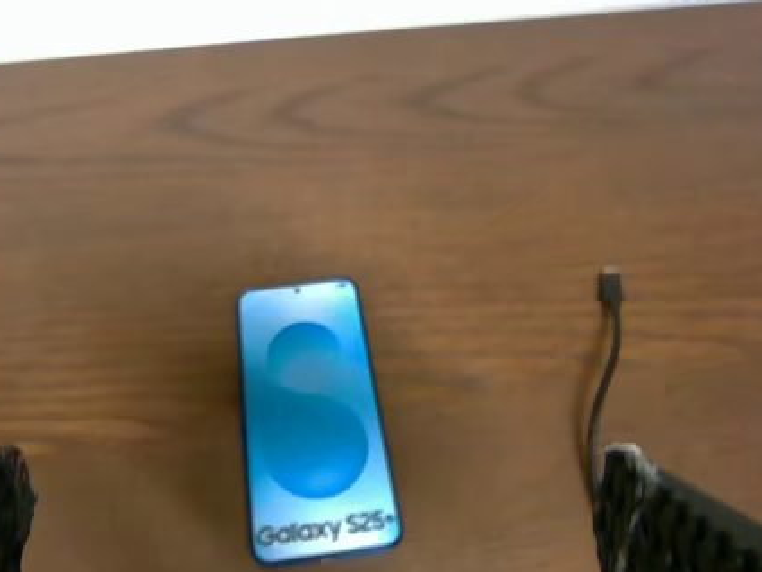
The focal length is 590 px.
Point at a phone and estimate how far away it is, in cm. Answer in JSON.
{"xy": [323, 494], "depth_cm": 29.4}
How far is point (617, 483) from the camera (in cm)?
9.4
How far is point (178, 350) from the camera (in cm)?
34.7
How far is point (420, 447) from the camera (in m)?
0.32
